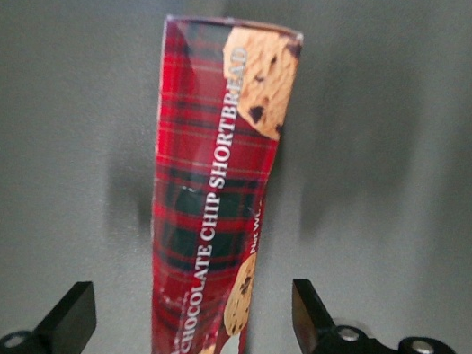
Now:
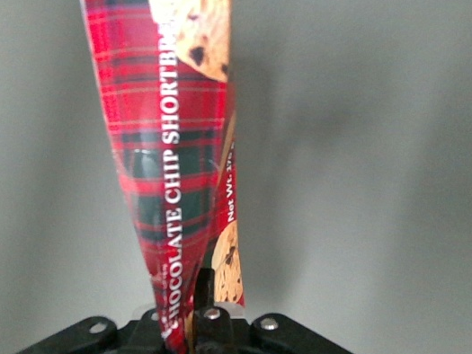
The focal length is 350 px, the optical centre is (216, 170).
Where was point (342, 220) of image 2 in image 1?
[405, 280]
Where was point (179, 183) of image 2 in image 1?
moved
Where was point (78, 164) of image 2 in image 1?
[6, 250]
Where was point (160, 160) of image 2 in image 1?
moved
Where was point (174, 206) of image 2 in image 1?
moved
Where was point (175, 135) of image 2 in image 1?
moved
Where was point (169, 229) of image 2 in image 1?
moved
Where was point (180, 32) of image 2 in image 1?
moved
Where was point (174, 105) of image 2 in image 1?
moved
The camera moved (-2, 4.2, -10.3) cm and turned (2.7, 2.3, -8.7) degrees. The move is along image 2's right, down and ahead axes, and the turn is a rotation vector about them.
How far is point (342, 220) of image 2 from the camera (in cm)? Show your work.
In image 1: (405, 280)
Lens distortion: small
Without the rotation = (405, 280) rotated by (-2.7, -2.3, 8.7) degrees = (371, 322)
Disparity in y = 322 - 220 = 102 px
Pixels from centre = 322 - 170 = 152 px
Depth = (focal length * move down - pixels from centre * move ahead) / disparity = (350 * 4.2 - 152 * (-10.3)) / 102 = (1470 - (-1565.6)) / 102 = 3035.6 / 102 = 29.8 cm
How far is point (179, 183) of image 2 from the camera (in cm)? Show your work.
In image 1: it moved, so can't triangulate
Depth by eye: about 9.0 cm
